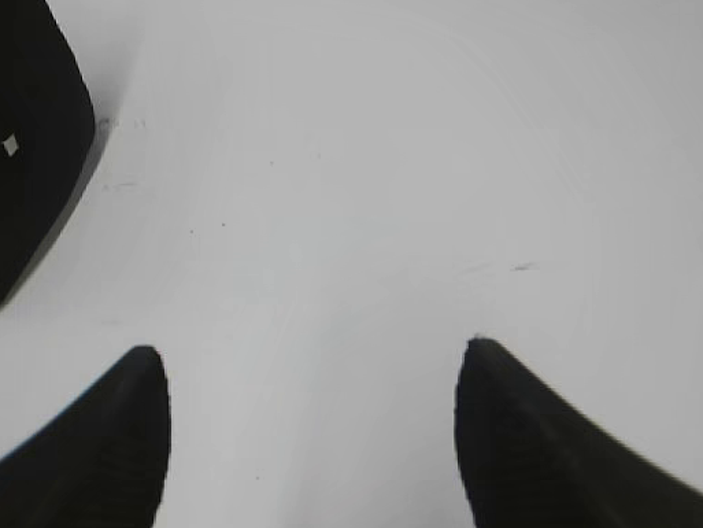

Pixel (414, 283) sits 401 mm from the camera.
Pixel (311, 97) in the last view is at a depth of 482 mm.
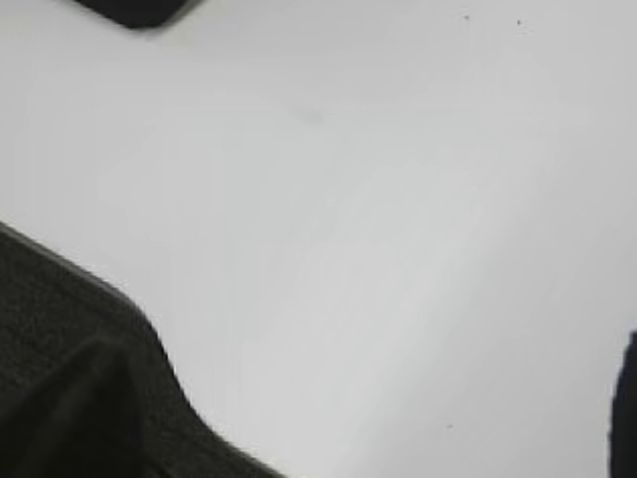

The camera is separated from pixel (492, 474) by 316 mm.
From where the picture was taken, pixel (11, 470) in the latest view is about 89 mm away.
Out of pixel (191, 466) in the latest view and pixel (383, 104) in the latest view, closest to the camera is pixel (383, 104) in the latest view.
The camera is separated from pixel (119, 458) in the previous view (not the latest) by 91 mm.
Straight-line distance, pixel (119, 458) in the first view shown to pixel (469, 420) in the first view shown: 56 mm.
